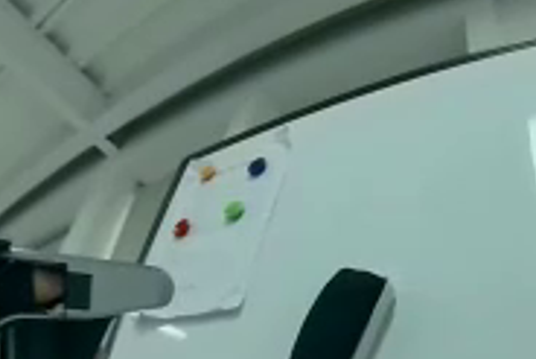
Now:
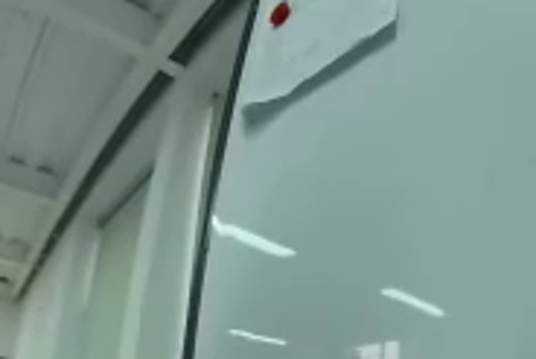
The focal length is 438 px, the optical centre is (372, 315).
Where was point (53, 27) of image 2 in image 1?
[8, 74]
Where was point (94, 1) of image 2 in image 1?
[51, 64]
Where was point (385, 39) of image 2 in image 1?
[235, 312]
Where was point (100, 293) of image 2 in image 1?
out of view
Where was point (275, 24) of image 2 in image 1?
[176, 235]
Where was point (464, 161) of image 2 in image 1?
out of view
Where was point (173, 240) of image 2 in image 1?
hidden
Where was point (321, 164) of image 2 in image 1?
out of view
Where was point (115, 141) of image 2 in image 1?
[36, 192]
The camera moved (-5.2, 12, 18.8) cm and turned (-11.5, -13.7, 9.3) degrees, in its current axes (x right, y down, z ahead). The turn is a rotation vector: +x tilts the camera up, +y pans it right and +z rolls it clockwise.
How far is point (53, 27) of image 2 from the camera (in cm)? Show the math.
Match in image 1: (8, 74)
Lens distortion: too large to triangulate
Estimated depth ≈ 162.9 cm
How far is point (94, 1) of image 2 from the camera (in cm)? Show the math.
Match in image 1: (51, 64)
Lens distortion: too large to triangulate
Estimated depth ≈ 148.0 cm
